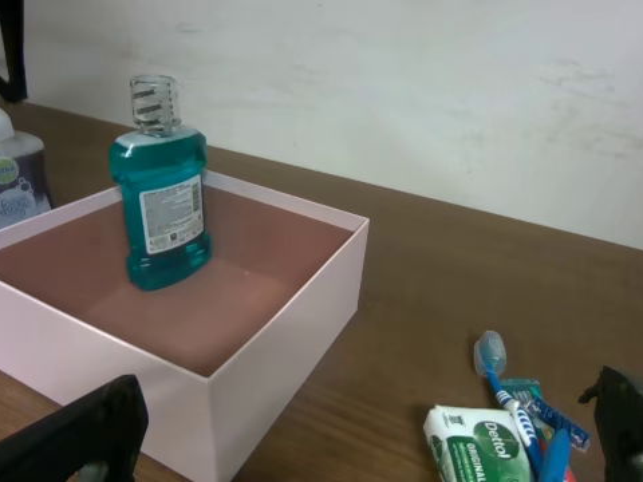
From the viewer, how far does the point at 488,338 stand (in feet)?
1.086

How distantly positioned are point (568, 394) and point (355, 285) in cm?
18.3

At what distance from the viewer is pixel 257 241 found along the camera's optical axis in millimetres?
402

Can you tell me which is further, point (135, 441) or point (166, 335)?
point (166, 335)

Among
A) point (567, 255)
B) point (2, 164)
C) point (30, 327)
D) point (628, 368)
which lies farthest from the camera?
point (567, 255)

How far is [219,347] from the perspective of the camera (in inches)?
13.29

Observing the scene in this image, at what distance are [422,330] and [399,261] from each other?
0.358 feet

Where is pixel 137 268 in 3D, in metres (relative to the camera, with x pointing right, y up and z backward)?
(-0.153, -0.023, -0.375)

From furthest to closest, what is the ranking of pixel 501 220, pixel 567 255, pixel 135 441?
pixel 501 220 → pixel 567 255 → pixel 135 441

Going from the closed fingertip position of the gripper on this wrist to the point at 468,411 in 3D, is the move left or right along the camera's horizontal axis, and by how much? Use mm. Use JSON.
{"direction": "right", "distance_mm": 83}

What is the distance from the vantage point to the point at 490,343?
0.325 meters

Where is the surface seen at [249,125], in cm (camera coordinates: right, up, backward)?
(-11.0, 18.0, -68.5)

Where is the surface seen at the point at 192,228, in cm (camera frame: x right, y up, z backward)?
(-11.1, 1.1, -38.7)

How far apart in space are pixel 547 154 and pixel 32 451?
584mm

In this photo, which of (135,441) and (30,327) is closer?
(135,441)

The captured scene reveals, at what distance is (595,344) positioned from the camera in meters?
0.365

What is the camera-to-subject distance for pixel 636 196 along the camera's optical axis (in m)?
0.507

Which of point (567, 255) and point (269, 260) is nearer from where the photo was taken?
point (269, 260)

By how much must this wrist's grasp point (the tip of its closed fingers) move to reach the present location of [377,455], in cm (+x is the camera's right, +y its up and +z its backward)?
(2.8, -9.8, -17.0)

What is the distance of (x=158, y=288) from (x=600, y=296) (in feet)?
1.427

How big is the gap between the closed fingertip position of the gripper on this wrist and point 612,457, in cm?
5.4

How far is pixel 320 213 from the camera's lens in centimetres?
35.6

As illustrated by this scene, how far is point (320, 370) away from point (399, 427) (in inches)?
2.77

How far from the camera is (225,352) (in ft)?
1.090

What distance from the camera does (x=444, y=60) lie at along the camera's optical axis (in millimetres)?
529

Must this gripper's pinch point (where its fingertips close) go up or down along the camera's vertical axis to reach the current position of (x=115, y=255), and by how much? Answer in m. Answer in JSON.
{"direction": "up", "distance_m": 0.023}

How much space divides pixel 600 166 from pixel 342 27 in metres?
0.372
